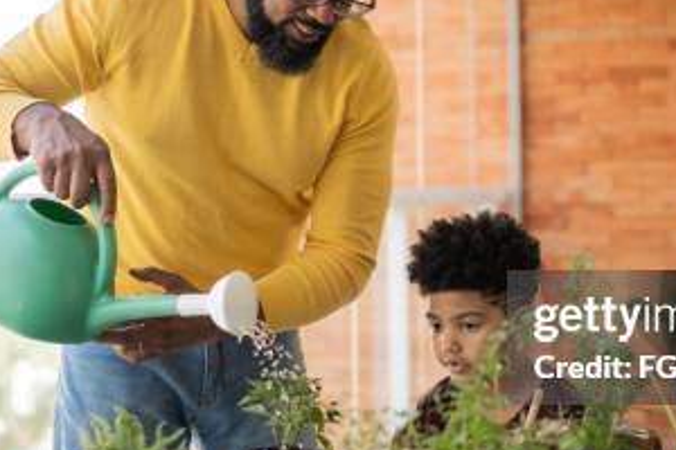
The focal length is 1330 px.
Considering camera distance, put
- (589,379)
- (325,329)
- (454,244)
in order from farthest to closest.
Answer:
1. (325,329)
2. (454,244)
3. (589,379)

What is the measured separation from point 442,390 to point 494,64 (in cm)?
351

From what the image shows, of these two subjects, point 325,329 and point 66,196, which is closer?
point 66,196

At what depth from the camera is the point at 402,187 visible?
4958 mm

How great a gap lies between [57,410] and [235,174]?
0.42 metres

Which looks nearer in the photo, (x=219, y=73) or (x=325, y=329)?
(x=219, y=73)

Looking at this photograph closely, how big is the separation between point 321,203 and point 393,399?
2806 millimetres

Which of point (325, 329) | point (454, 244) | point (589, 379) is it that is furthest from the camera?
point (325, 329)

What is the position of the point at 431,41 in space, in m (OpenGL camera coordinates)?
(0.37, 0.72, -5.18)

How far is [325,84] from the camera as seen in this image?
1905mm

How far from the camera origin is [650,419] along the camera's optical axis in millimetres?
4914

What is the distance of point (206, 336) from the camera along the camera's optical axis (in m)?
1.66

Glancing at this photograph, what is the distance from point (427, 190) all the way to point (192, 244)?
124 inches

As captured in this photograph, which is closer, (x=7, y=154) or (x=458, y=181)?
(x=7, y=154)

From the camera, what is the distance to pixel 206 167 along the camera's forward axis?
185 centimetres

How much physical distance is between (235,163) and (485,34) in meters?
3.60

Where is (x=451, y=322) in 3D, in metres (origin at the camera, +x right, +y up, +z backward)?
(0.19, -0.17, -2.24)

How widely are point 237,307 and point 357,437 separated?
17cm

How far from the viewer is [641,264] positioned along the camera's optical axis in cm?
522

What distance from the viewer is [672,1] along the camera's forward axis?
5.14 metres

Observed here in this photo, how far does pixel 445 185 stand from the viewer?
5.19m

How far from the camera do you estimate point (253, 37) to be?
1854mm

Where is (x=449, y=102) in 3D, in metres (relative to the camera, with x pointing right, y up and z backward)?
(0.44, 0.49, -5.25)
